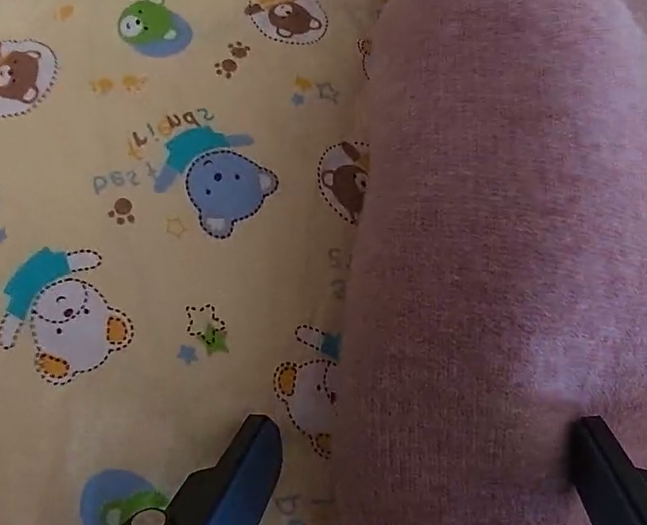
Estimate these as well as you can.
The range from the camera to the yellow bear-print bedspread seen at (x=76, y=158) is 4.9 in.
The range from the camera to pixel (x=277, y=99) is 6.1 in.
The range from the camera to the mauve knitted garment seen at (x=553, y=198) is 3.9 in.
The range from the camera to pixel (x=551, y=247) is 3.8 in.
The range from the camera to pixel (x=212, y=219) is 5.3 in.
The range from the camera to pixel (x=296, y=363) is 5.2 in.
